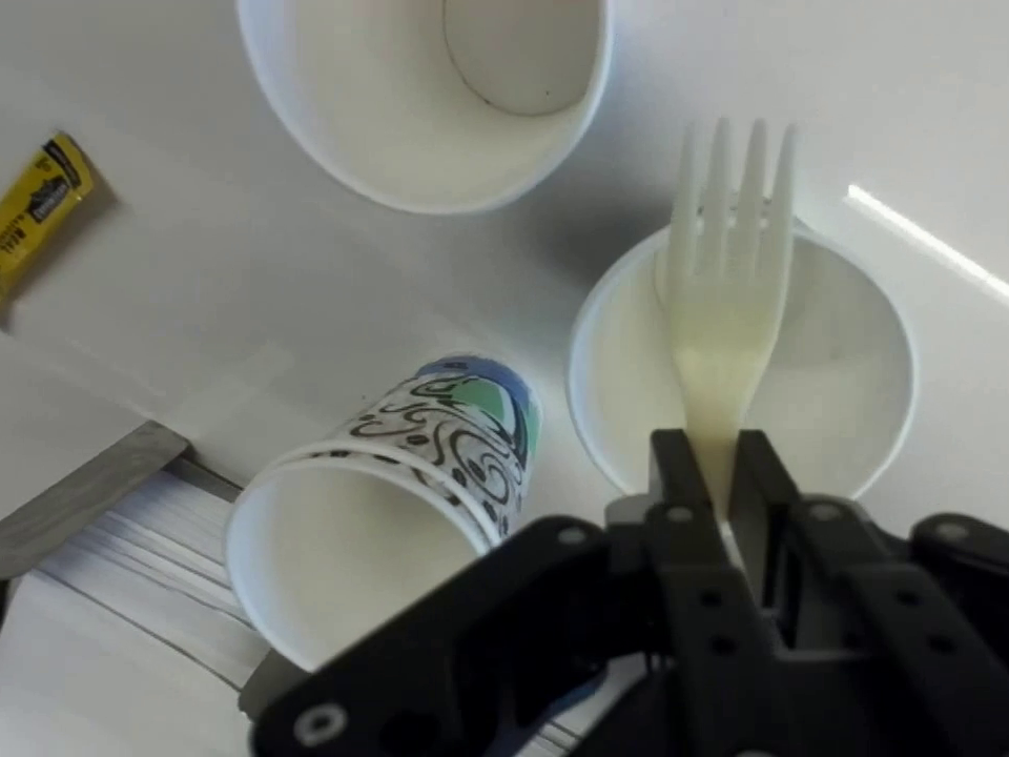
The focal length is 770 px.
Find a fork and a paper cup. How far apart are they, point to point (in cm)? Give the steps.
Fork: pixel (725, 264), depth ≈ 16.4 cm
Paper cup: pixel (366, 516), depth ≈ 27.1 cm
Offset in the image plane ≈ 12.8 cm
Depth offset = 27.1 − 16.4 = 10.7 cm
Straight-line distance = √(offset in the image plane² + depth offset²) = √(12.8² + 10.7²) = 16.7 cm
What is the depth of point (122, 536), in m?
0.332
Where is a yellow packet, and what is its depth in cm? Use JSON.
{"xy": [53, 185], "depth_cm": 32.6}
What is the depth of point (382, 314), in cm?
33.3
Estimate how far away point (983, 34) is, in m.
0.252
